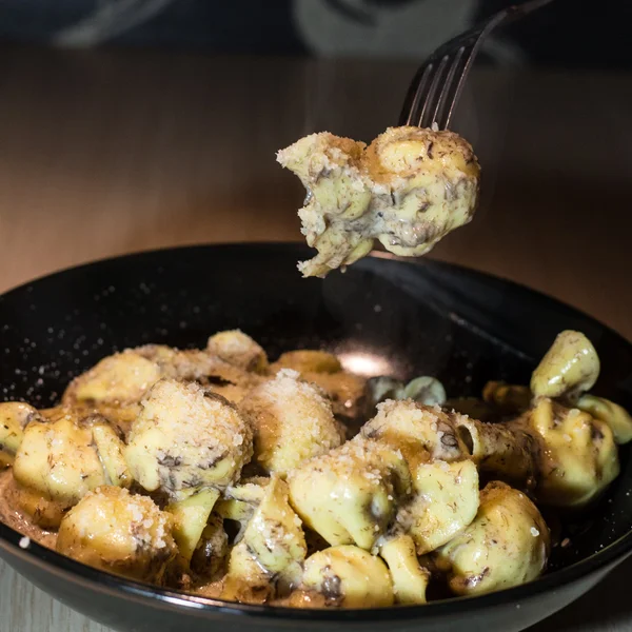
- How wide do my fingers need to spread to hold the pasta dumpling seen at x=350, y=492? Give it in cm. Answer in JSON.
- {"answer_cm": 2.9}
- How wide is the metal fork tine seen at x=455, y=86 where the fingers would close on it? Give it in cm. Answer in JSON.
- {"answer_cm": 0.4}
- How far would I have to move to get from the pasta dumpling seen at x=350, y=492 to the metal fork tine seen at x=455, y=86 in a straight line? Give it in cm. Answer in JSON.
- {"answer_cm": 13.4}
